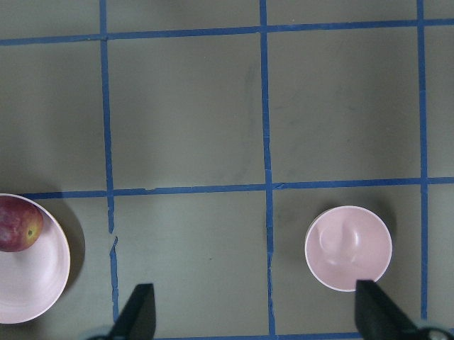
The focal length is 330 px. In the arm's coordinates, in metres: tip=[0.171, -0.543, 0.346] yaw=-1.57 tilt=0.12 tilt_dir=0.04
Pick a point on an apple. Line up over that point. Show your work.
Apple: pixel (21, 217)
Where the gripper would land: (239, 213)
Error right in the image: about -0.298 m
Error up in the image: about 0.006 m
Image right, in the arm's axes = (cos(yaw), sin(yaw)) = (cos(-1.57), sin(-1.57)) = (0.001, -1.000)
Image up, in the arm's axes = (-sin(yaw), cos(yaw)) = (1.000, 0.001)
Move = error right * image right + error up * image up = -0.298 * (0.001, -1.000) + 0.006 * (1.000, 0.001) = (0.006, 0.298) m
Goal = tip + move = (0.171, -0.543) + (0.006, 0.298) = (0.177, -0.245) m
Length of the move = sqrt(0.006^2 + 0.298^2) = 0.298 m
Lined up already (within 0.02 m)? 0.298 >= 0.02, so no
